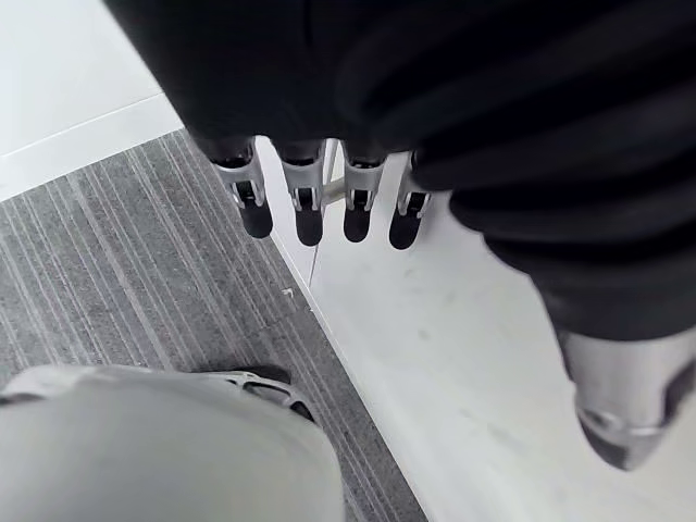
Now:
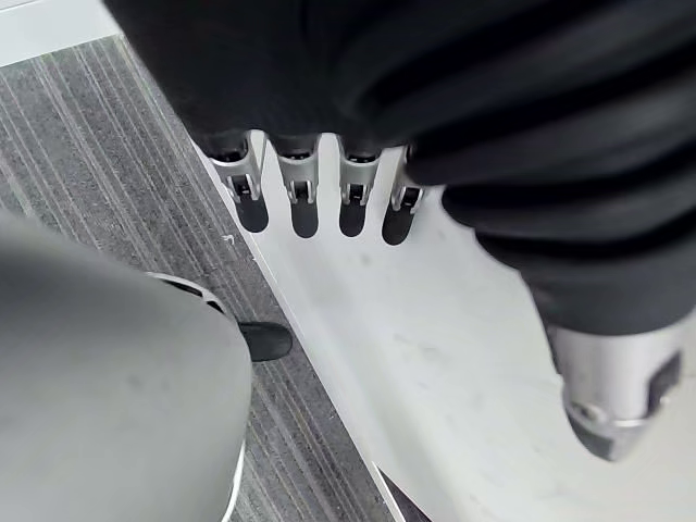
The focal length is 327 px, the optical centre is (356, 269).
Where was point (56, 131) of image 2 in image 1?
[144, 209]
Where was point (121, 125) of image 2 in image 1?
[197, 200]
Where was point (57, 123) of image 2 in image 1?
[145, 203]
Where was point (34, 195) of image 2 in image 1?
[126, 264]
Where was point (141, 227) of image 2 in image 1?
[213, 287]
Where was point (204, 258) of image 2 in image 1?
[267, 311]
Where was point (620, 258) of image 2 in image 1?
on the gripper
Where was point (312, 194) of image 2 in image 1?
moved
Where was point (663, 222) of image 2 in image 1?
on the gripper
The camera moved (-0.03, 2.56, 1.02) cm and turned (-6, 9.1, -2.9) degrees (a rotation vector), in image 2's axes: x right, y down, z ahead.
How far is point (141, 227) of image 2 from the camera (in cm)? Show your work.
Same point in image 1: (213, 287)
Lens distortion: small
Corrected for the turn = (213, 287) rotated by (6, -9.1, 2.9) degrees = (146, 243)
Shift in y = 243 − 227 = 16 px
Pixels from centre = 243 − 269 = -26 px
Depth = (focal length × move down − pixels from centre × move ahead) ÷ shift = (327 × 2.56 − (-26) × 1.02) ÷ 16 = (837.12 − (-26.52)) ÷ 16 = 863.64 ÷ 16 = 54.0 cm
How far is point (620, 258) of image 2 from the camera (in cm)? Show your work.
Same point in image 1: it moves with the camera, so can't triangulate
Depth ≈ 5.4 cm
